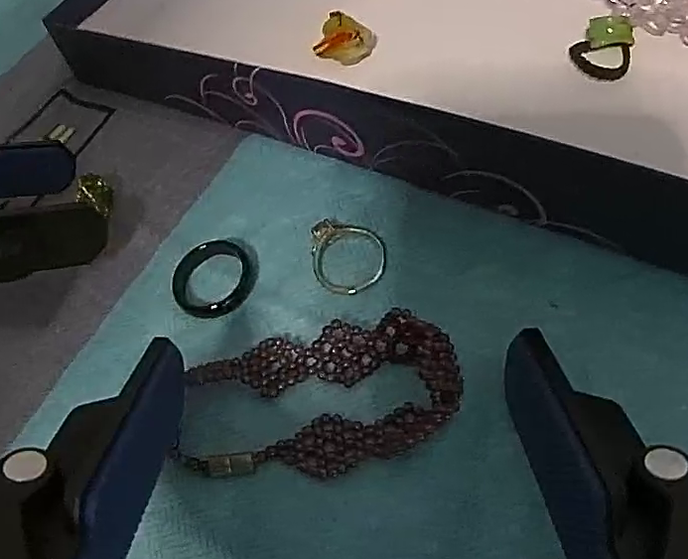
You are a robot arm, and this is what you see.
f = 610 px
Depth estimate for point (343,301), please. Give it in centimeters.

14.7 cm

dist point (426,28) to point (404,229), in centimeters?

8.4 cm

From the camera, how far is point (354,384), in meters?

0.135 m

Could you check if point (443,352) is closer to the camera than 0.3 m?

Yes

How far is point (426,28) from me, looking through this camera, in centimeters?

19.4 cm

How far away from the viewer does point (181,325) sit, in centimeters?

15.4 cm

